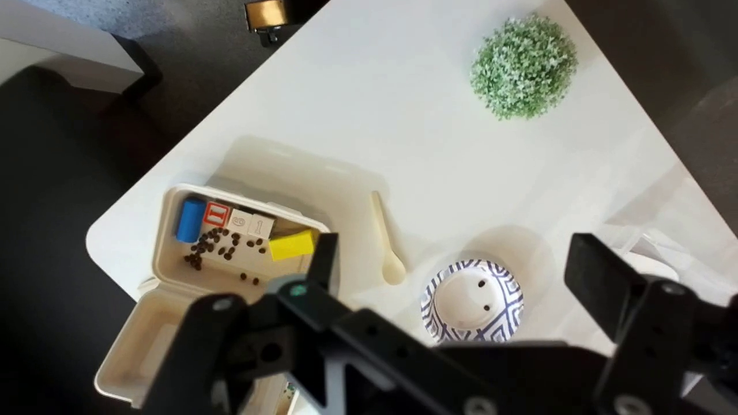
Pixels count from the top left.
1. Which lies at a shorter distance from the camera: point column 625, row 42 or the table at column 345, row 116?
The table at column 345, row 116 is the nearer one.
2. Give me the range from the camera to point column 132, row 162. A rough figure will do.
About 0.91 metres from the camera.
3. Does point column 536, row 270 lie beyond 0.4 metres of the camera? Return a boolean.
true
